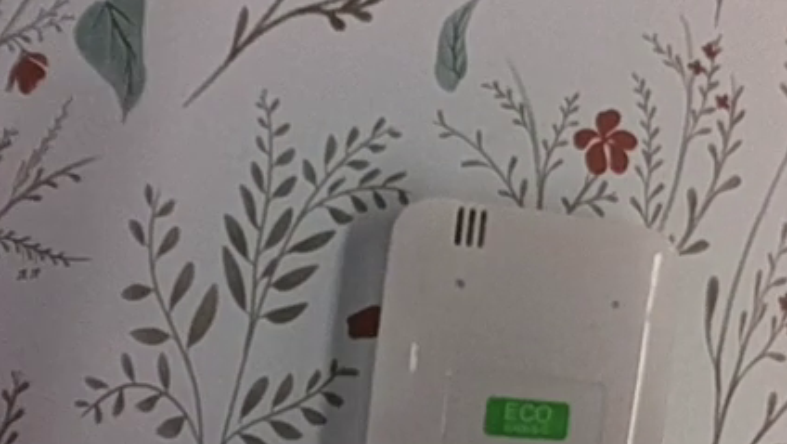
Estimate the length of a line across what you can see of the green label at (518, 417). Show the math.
Physical size ≈ 1.5 cm
Opposite edges: (487, 416), (568, 421)
Size in the image = √((568 - 487)² + (421 - 416)²) = 81 px
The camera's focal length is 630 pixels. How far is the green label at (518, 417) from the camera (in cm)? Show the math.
Depth = focal length · physical size / size in the image = 630 · 1.5 / 81 = 11.7 cm
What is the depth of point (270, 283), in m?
0.123
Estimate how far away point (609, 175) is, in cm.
13.1
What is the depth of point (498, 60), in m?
0.130
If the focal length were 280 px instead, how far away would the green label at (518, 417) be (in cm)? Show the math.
Depth = focal length · physical size / size in the image = 280 · 1.5 / 81 = 5.2 cm
